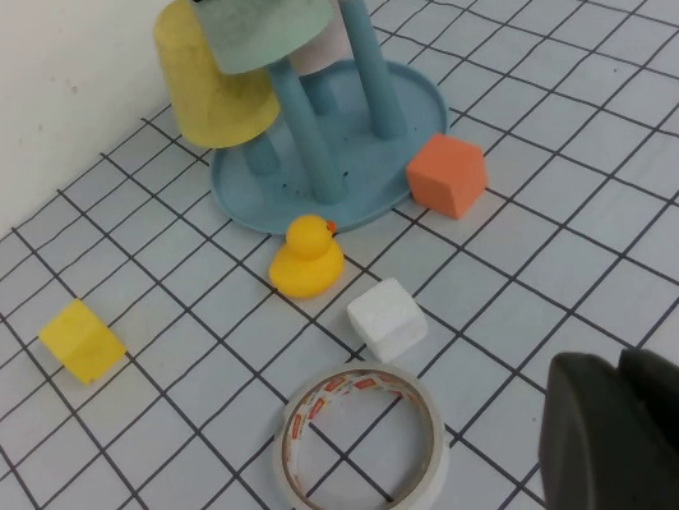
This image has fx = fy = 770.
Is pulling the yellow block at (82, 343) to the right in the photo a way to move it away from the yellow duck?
no

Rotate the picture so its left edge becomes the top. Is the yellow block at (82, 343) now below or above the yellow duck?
above

